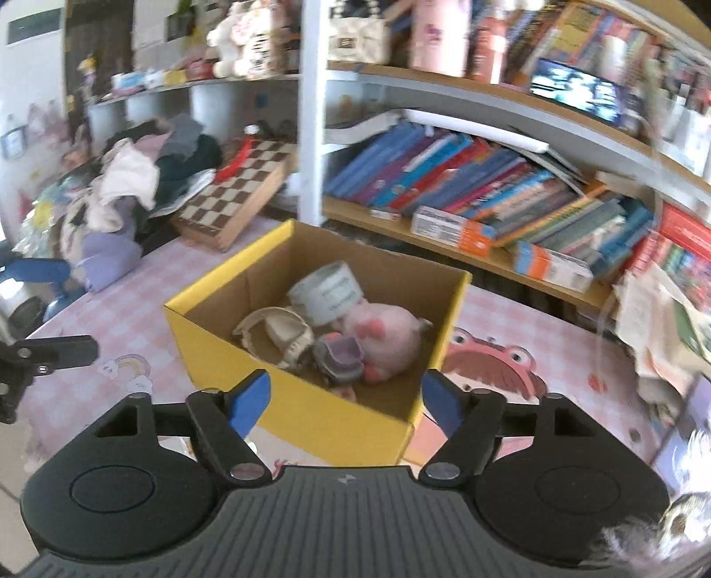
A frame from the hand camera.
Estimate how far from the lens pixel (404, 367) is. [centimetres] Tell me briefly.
36.0cm from the camera.
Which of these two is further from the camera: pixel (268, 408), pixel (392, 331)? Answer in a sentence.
Pixel (392, 331) is the farther one.
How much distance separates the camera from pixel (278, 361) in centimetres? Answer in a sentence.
That's 38.3cm.
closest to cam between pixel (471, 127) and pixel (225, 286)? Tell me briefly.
Pixel (225, 286).
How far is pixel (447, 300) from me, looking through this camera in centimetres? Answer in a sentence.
The depth is 37.8cm.
